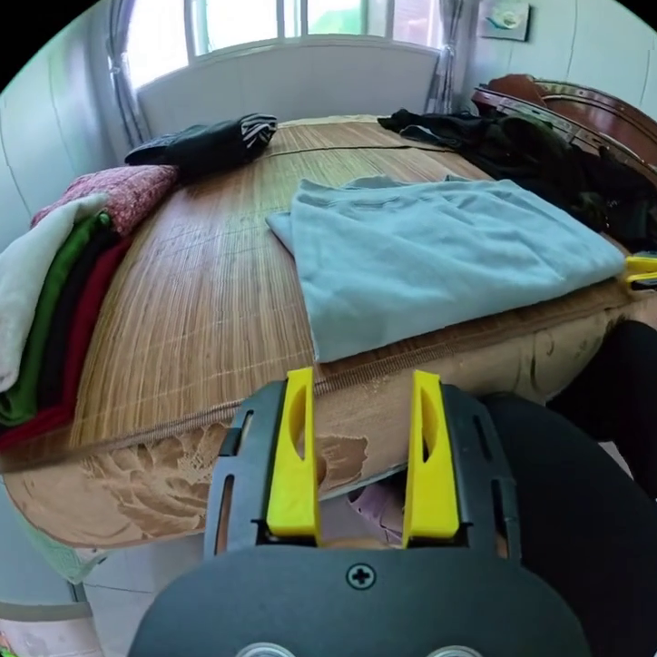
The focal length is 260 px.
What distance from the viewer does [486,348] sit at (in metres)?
0.31

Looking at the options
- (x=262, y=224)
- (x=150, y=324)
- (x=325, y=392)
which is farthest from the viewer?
(x=262, y=224)

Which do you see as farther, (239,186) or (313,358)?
(239,186)

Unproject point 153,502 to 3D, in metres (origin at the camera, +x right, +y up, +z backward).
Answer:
(-0.281, -0.244, -0.283)

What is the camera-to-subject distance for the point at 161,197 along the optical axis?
784mm

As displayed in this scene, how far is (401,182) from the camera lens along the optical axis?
61.3 cm

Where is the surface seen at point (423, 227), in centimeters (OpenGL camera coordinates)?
(15.9, 18.2, -41.7)

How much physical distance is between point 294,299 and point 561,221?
0.65m

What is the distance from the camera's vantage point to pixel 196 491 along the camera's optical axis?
0.939 ft

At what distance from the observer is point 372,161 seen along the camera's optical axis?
809 mm

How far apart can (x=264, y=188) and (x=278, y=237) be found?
30.7 centimetres

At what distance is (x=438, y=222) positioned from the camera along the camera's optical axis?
42.3cm

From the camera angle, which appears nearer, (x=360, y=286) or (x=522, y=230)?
(x=360, y=286)

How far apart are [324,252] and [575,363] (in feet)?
1.80

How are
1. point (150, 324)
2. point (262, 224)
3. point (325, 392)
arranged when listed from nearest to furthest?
point (325, 392), point (150, 324), point (262, 224)

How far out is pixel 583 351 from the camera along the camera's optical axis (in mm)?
366

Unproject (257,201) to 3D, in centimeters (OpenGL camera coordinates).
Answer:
(-19.0, 33.5, -63.6)

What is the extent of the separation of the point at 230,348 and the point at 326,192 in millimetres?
403

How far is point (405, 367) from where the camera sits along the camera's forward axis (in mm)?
293

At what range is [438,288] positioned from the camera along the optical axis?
30.5 centimetres

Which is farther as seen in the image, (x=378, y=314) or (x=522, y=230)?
(x=522, y=230)

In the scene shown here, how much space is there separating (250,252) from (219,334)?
0.648ft

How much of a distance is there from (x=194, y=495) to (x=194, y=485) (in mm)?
24
